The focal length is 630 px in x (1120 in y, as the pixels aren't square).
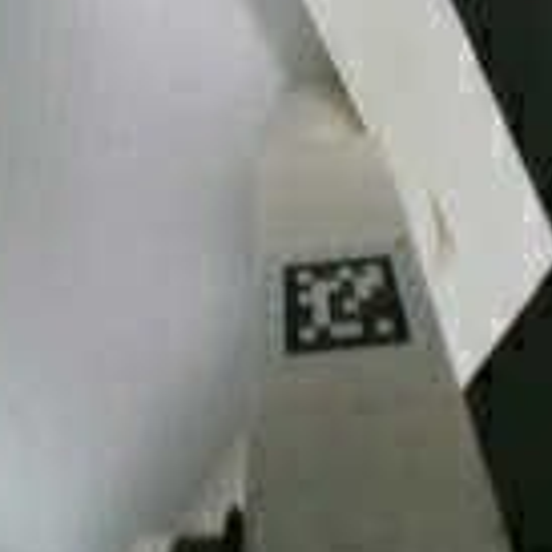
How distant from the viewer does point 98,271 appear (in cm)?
19.9

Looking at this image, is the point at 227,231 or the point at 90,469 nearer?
the point at 227,231

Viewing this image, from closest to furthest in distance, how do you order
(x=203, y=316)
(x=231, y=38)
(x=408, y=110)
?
(x=408, y=110), (x=231, y=38), (x=203, y=316)

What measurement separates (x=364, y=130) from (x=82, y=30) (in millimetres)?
80

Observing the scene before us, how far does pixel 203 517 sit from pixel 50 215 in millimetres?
69

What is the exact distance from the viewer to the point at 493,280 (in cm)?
17.0

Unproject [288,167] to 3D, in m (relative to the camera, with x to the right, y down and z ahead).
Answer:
(0.002, -0.012, 0.125)

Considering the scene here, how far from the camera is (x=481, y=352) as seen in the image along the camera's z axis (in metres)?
0.17

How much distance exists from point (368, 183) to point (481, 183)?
0.06 metres

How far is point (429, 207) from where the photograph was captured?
16.6cm

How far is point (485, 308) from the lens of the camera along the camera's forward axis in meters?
0.17

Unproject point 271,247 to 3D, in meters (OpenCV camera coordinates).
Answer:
(-0.001, -0.003, 0.110)

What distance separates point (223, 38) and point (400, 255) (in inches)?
3.62

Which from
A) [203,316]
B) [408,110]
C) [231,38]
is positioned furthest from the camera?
[203,316]

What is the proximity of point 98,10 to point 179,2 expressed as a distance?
22 millimetres

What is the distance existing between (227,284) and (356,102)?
0.190ft

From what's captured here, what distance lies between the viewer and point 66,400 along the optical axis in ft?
0.69

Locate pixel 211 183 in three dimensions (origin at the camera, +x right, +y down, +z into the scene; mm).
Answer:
(-19, -16, 192)

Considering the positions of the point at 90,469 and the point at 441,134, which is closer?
the point at 441,134

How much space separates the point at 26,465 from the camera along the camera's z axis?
0.21 metres

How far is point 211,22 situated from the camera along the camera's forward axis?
18.1 cm

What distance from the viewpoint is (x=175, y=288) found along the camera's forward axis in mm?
200
